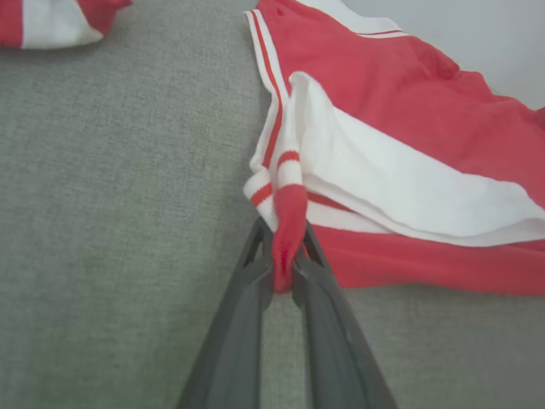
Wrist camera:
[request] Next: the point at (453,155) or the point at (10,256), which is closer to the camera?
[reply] point at (10,256)
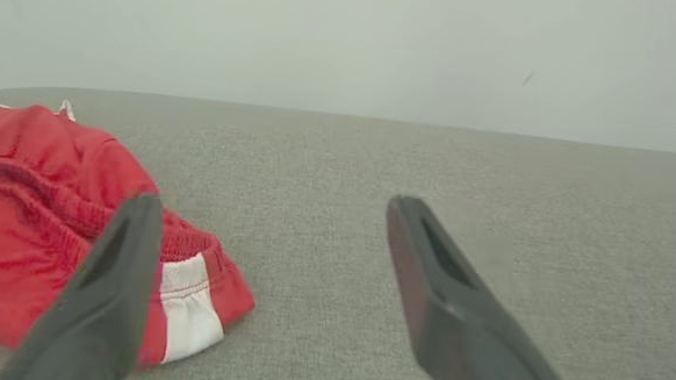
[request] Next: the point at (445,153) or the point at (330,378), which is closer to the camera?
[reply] point at (330,378)
